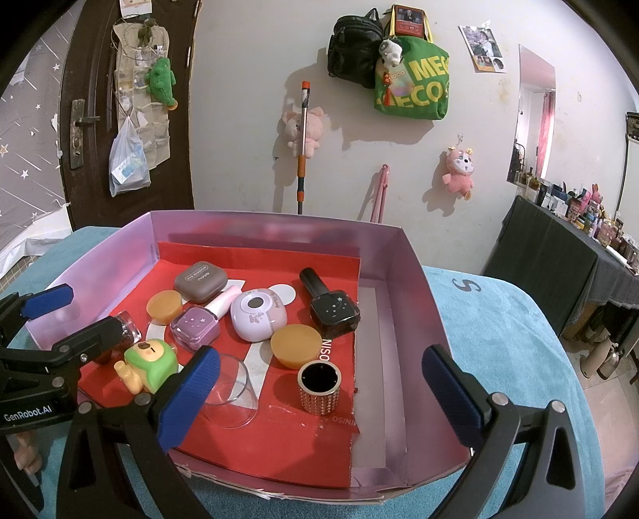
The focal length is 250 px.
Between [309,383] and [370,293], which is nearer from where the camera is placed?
[309,383]

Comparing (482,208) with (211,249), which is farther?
(482,208)

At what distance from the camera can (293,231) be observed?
0.825 ft

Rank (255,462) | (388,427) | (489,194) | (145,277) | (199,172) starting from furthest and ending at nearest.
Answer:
(199,172)
(489,194)
(145,277)
(388,427)
(255,462)

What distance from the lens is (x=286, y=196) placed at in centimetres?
121.2

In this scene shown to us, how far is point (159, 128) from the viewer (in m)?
0.778

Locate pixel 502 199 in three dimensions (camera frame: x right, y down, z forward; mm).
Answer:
(991, -424, 1009)

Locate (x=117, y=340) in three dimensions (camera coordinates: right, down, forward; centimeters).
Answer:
(-12.6, 4.0, 10.9)

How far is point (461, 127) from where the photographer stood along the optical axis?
86.6cm

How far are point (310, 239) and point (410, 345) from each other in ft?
0.481

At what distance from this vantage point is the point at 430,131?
0.915m

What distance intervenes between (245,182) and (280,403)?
4.124ft

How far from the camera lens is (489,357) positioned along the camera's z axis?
181 millimetres

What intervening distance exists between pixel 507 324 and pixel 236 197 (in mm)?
1330

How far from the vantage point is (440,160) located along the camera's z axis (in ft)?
3.222

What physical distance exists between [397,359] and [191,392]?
0.156 metres

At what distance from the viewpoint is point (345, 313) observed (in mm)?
194

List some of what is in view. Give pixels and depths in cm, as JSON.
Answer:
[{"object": "box", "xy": [415, 264], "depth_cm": 18.1}]
